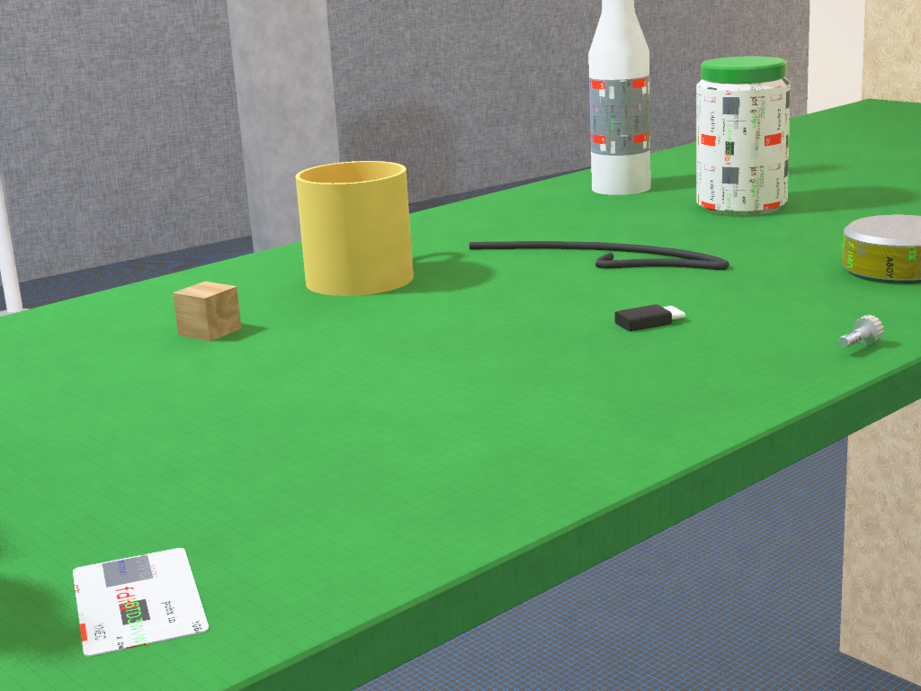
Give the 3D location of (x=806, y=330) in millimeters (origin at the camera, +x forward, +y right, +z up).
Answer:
(938, 239, 10)

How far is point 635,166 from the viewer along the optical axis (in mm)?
1359

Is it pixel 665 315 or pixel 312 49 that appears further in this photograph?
pixel 312 49

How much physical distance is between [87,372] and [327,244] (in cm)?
22.5

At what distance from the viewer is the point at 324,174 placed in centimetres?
112.7

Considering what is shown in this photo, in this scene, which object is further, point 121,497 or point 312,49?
point 312,49

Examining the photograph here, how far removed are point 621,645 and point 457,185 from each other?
3427mm

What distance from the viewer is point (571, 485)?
72.1 centimetres

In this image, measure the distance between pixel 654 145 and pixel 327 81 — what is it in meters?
2.266

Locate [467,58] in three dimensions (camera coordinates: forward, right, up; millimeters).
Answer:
(5285, 26, 1116)

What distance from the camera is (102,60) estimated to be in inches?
176.28

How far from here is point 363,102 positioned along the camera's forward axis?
5.070m

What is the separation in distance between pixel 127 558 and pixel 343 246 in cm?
44.6

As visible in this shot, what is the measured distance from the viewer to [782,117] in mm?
1233

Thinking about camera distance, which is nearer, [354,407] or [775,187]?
[354,407]

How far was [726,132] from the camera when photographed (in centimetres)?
123.1

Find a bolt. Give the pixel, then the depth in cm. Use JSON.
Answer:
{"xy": [863, 332], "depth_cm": 89.2}

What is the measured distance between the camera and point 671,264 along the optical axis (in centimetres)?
110.4

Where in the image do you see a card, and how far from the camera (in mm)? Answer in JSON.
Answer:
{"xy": [138, 602], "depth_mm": 625}
